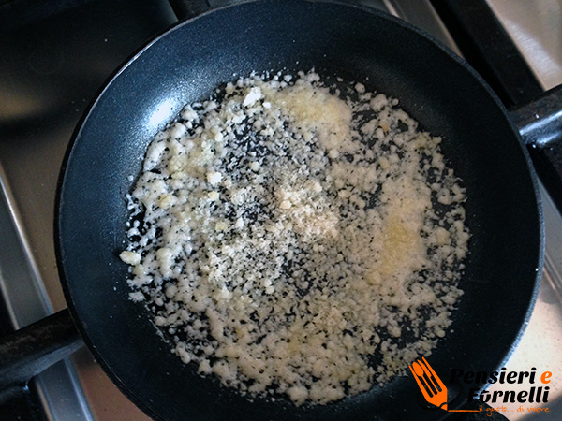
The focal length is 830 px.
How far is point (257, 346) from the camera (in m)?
0.328
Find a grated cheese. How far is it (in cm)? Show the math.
Pixel: (298, 238)
Opposite edges: (135, 190), (461, 291)
Apparent size = sqrt((461 - 135)^2 + (291 - 190)^2) = 341 px
Real size ≈ 14.0 cm
Depth = focal length * real size / apparent size = 830 * 14.0 / 341 = 34.1 cm
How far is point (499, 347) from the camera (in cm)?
32.1
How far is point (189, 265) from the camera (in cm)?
33.4
